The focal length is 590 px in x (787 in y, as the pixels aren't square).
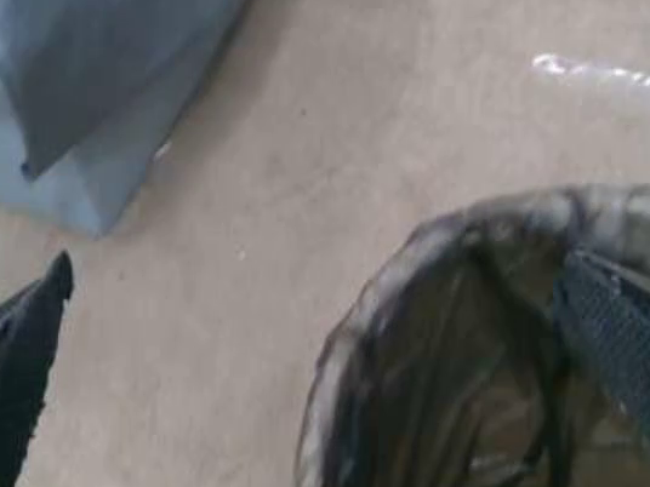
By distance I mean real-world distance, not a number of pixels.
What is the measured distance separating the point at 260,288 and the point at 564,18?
19.84 inches

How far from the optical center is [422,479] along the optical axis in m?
0.429

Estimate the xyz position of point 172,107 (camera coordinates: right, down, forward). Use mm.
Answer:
(-192, -128, 740)

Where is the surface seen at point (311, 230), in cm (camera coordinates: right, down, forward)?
(-1.7, -0.9, 65.6)

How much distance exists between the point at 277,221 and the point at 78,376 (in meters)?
0.244

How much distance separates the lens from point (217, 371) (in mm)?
568

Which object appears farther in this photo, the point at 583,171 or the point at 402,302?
the point at 583,171

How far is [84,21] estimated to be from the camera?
1.648 feet

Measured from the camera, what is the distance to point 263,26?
865 mm

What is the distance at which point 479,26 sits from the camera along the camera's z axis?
82.9cm

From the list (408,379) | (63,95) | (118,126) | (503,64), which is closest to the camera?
(408,379)

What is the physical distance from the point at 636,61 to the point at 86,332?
68.8 centimetres

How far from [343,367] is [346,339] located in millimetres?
12

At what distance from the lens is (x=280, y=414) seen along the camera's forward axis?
21.35 inches

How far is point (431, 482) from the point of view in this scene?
1.436ft

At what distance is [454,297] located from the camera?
0.338 meters

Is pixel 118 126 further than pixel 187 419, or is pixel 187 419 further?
pixel 118 126

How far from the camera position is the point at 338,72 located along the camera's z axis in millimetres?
796

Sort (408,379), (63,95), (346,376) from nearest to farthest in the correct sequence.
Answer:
(346,376) < (408,379) < (63,95)

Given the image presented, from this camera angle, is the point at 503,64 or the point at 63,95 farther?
the point at 503,64

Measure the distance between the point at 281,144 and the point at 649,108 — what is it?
0.422 m

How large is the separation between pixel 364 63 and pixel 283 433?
41.5 cm

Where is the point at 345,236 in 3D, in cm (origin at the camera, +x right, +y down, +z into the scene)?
(1.9, -0.4, 65.0)
